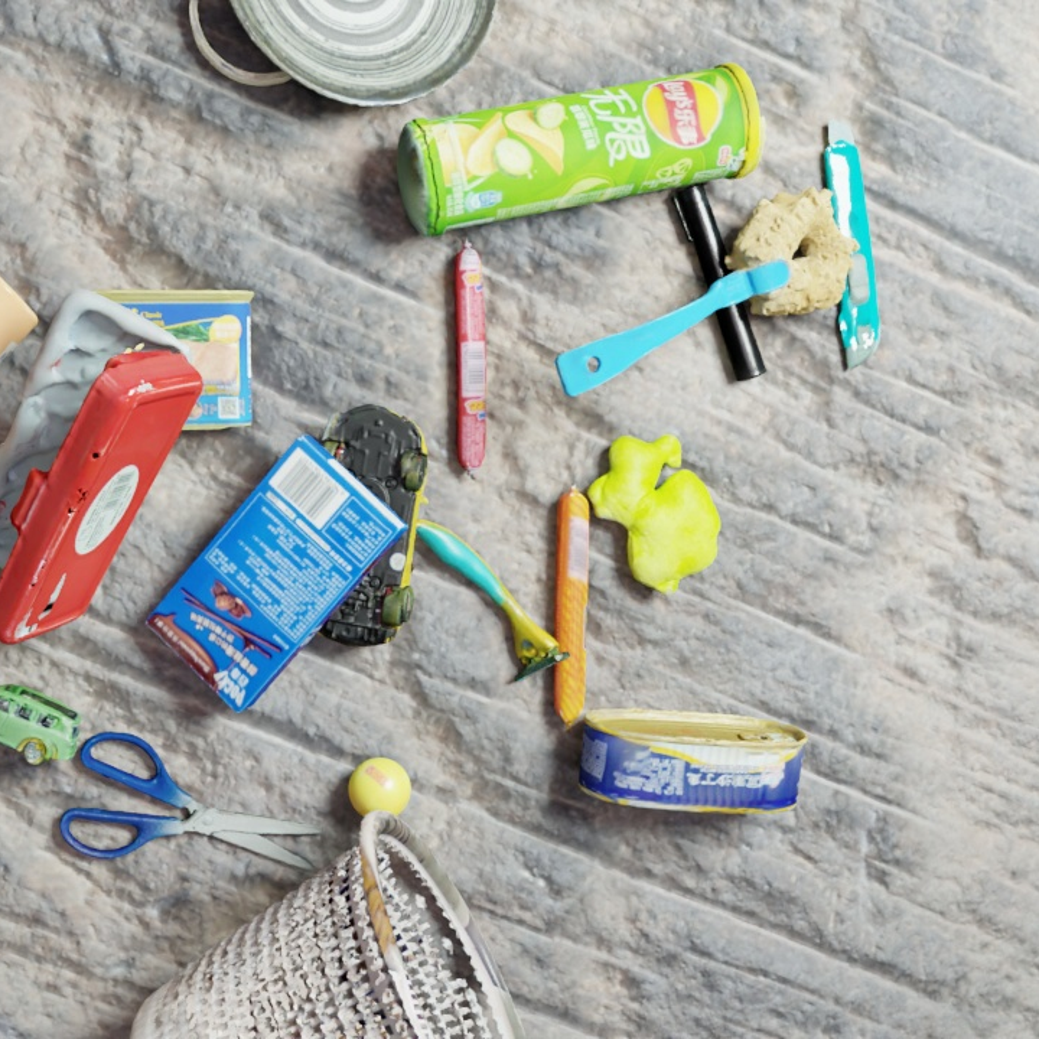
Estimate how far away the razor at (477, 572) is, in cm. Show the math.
Edge pixels: (417, 523), (542, 669)
Actual size across the view ≈ 12.5 cm
Size in the image = sqrt((542 - 417)^2 + (669 - 523)^2) = 192 px
Focal length ≈ 1320 px
Distance from the camera = focal length * actual size / size in the image = 1320 * 12.5 / 192 = 85.9 cm
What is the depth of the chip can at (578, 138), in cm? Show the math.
Edge pixels: (397, 185), (762, 120)
Actual size across the view ≈ 23.0 cm
Size in the image = sqrt((762 - 397)^2 + (185 - 120)^2) = 371 px
Distance from the camera = focal length * actual size / size in the image = 1320 * 23.0 / 371 = 81.8 cm
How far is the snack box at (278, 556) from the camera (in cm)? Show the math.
Edge pixels: (357, 477), (187, 665)
Actual size across the view ≈ 15.6 cm
Size in the image = sqrt((357 - 187)^2 + (665 - 477)^2) = 253 px
Distance from the camera = focal length * actual size / size in the image = 1320 * 15.6 / 253 = 81.4 cm
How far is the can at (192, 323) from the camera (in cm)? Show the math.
Edge pixels: (99, 292), (253, 292)
Actual size across the view ≈ 9.4 cm
Size in the image = 253 - 99 = 154 px
Distance from the camera = focal length * actual size / size in the image = 1320 * 9.4 / 154 = 80.6 cm
